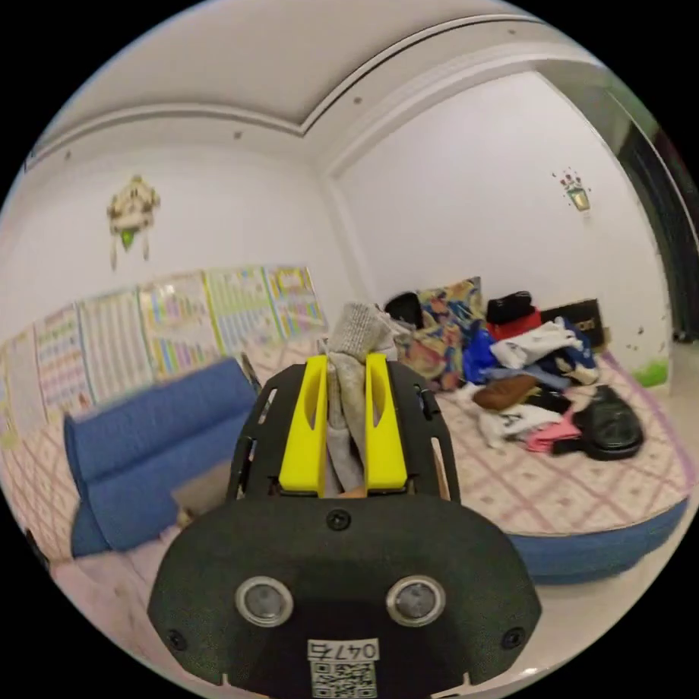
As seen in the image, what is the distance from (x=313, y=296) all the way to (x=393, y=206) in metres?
1.386

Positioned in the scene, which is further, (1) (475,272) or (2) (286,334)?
(2) (286,334)

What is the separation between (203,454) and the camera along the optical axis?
46.52 inches

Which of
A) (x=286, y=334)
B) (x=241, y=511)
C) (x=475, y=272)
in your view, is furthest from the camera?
(x=286, y=334)

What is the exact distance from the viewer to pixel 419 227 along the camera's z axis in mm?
1960

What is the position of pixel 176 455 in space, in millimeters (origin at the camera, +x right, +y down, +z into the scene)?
(-1200, 710, 1065)

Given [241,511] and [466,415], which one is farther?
[466,415]

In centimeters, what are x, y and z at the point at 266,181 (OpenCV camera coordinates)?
(-111.0, -223.9, 222.3)

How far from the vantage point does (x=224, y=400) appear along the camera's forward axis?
1442 mm

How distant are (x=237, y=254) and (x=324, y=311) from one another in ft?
3.805

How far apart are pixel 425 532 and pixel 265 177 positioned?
135.11 inches

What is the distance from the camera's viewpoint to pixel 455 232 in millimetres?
1737

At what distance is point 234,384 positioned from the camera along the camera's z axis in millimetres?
1524

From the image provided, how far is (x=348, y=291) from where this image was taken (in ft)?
8.596

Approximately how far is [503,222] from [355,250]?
169.5cm

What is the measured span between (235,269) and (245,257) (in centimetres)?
16.4

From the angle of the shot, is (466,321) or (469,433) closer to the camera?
(469,433)

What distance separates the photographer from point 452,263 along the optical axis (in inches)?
72.98

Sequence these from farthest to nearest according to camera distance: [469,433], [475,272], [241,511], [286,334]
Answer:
[286,334], [475,272], [469,433], [241,511]

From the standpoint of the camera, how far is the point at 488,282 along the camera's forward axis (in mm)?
1682

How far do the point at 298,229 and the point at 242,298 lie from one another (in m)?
1.149

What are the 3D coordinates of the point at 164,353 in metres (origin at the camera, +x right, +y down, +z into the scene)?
(-1.649, 0.015, 1.478)

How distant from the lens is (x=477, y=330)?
1786 millimetres
